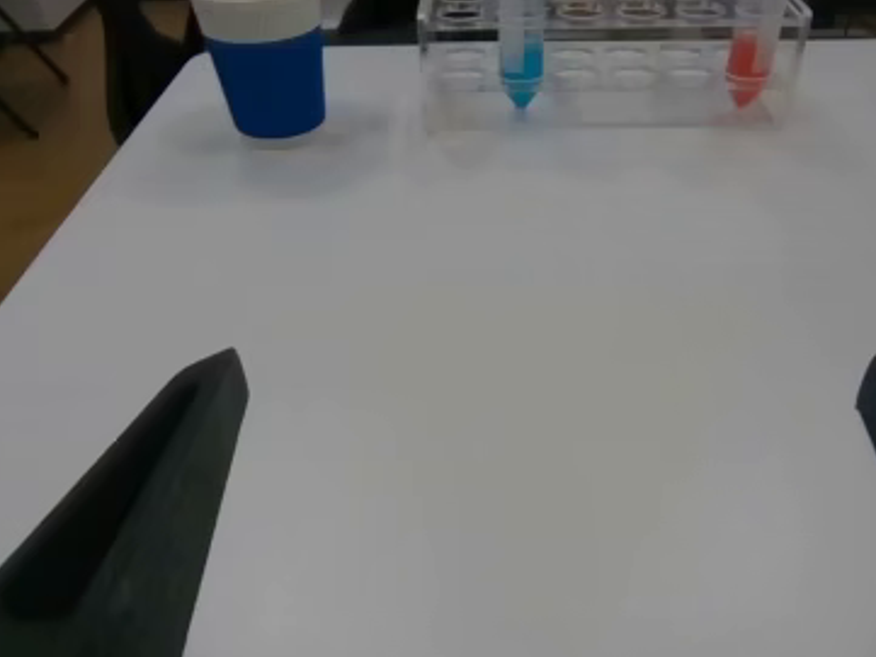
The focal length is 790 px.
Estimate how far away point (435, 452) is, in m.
0.307
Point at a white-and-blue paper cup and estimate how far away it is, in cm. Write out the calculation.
Location: (258, 10)
Endpoints: (215, 59), (321, 54)
Apparent size = sqrt((321 - 215)**2 + (59 - 54)**2) = 106 px
Actual size ~ 6.2 cm
Distance from the camera = focal length * actual size / apparent size = 790 * 6.2 / 106 = 46.2 cm
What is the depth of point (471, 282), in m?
0.391
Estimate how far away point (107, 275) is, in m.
0.399
